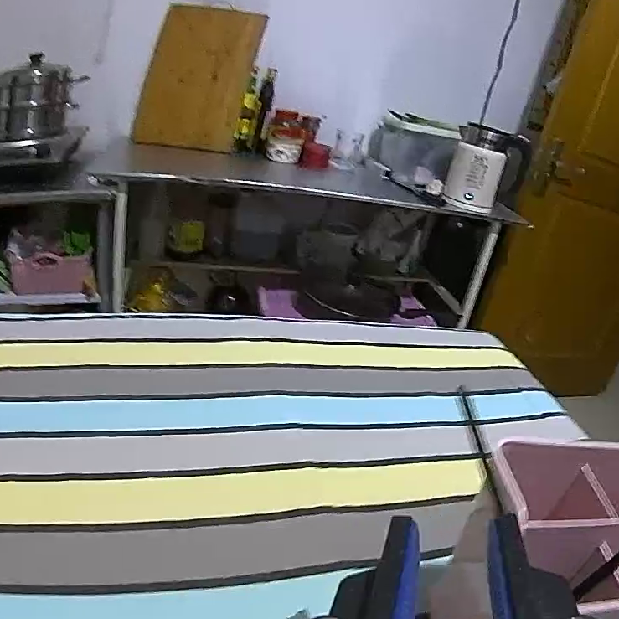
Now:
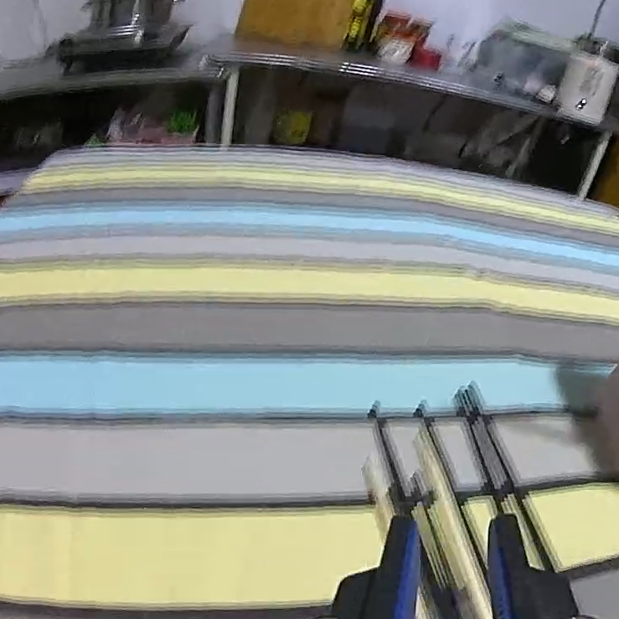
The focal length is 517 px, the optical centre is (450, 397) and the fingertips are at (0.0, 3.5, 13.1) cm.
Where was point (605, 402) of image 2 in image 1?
[436, 605]
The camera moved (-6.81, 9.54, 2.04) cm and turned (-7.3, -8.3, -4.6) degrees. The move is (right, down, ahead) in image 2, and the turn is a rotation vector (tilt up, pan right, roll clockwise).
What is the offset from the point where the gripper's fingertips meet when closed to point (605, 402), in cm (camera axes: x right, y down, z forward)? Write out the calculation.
Match in image 1: (436, 605)
Lens distortion: too large to triangulate
Depth by eye ≈ 32.0 cm
Right of the camera ≈ 9.9 cm
Down from the camera ≈ 0.3 cm
From the fingertips = (right, down, depth) - fingertips = (9.9, 0.3, 32.0) - (0.0, 3.5, 13.1) = (9.9, -3.2, 18.9) cm
Is that point where the fingertips would close? no
